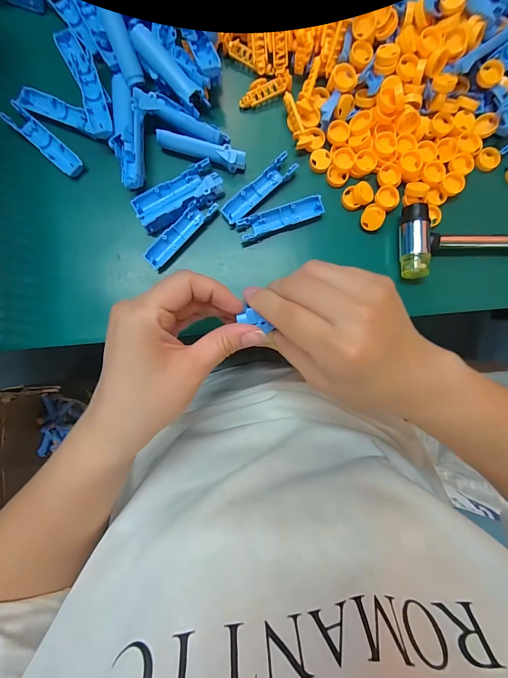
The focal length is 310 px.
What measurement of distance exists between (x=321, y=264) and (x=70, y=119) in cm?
26.3

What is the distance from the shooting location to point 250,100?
280 mm

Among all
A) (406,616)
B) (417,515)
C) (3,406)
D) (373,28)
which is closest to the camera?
(406,616)

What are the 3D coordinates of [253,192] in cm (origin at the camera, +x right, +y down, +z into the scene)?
(0.0, -13.3, 28.0)

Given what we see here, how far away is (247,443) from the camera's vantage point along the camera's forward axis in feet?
0.945

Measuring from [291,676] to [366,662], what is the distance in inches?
1.38

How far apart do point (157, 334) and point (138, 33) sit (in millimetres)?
262

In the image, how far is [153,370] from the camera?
0.593 ft

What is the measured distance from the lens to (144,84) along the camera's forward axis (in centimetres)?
27.4

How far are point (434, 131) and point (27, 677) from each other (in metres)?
0.481

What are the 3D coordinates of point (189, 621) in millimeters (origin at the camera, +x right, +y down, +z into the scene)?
(-35, 152, 167)

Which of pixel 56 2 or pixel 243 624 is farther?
pixel 56 2

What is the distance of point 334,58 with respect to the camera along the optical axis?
270mm

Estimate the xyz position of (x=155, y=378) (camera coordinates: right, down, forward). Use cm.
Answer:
(-5.7, 2.3, 18.0)

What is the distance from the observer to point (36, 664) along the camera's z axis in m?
0.169

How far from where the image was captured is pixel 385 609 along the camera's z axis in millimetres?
158

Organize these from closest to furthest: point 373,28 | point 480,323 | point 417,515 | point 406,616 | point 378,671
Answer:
point 378,671
point 406,616
point 417,515
point 373,28
point 480,323

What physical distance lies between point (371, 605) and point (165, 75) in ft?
1.309

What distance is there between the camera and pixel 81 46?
0.902 feet

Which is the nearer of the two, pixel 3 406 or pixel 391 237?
pixel 391 237

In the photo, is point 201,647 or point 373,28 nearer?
point 201,647

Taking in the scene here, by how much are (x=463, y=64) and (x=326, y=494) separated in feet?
1.193

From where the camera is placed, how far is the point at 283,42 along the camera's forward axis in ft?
0.883
